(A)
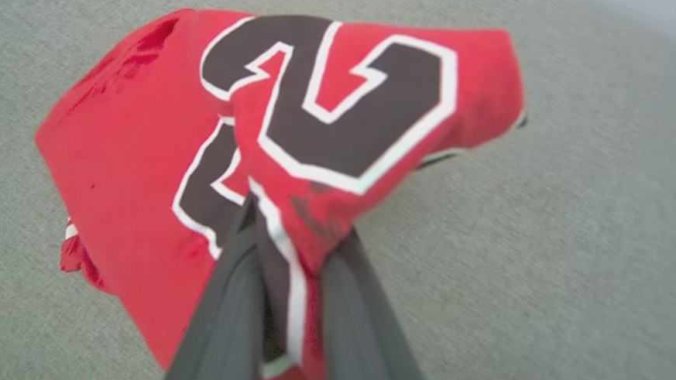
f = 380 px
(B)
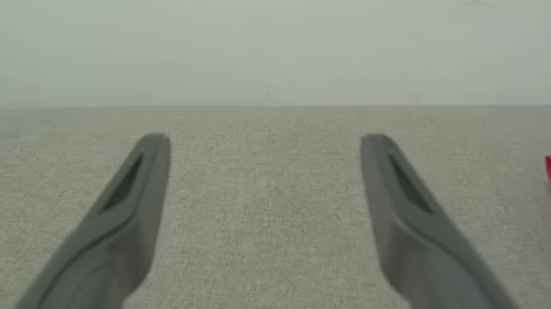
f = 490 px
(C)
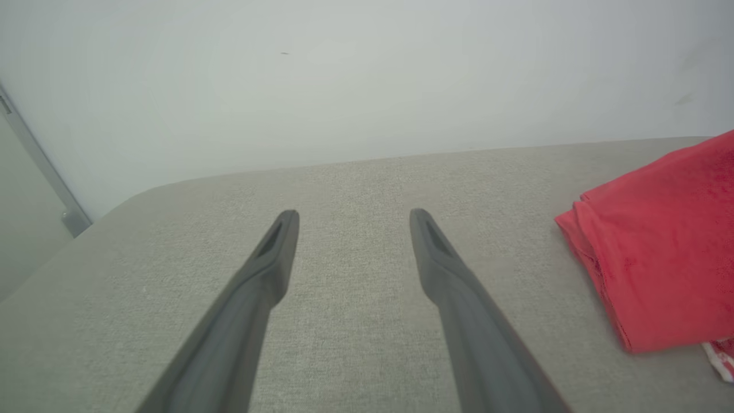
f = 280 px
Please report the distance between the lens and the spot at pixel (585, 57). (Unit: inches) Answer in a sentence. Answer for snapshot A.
The depth of the spot at pixel (585, 57) is 11.4 inches.

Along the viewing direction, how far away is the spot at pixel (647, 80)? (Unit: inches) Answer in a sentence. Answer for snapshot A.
The range from the camera to the spot at pixel (647, 80) is 11.5 inches.

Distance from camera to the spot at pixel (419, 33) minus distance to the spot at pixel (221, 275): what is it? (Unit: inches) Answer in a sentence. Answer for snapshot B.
How much farther the spot at pixel (419, 33) is than the spot at pixel (221, 275) from the camera: 13.1 inches.

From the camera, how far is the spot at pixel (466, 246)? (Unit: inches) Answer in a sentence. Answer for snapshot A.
The scene depth at the spot at pixel (466, 246) is 9.0 inches.

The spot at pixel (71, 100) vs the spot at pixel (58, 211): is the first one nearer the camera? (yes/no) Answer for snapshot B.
No.

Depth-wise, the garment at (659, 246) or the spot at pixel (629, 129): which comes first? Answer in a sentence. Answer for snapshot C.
From the camera's viewpoint, the closer of the garment at (659, 246) and the spot at pixel (629, 129) is the garment at (659, 246).

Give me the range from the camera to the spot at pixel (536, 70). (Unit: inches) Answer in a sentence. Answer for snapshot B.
The spot at pixel (536, 70) appears at a camera distance of 24.6 inches.

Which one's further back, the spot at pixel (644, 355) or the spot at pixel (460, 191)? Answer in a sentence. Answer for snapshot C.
Of the spot at pixel (644, 355) and the spot at pixel (460, 191), the one with the larger depth is the spot at pixel (460, 191).

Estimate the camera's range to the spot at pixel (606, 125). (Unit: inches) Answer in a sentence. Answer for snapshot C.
The distance between the lens and the spot at pixel (606, 125) is 24.0 inches.

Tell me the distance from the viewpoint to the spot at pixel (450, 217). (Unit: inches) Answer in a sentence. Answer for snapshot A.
The camera sees the spot at pixel (450, 217) at a depth of 9.1 inches.

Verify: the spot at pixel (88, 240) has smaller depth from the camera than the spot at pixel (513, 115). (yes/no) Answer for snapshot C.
Yes.

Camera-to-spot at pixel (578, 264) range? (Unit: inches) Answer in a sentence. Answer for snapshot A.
The z-distance from the camera to the spot at pixel (578, 264) is 9.3 inches.

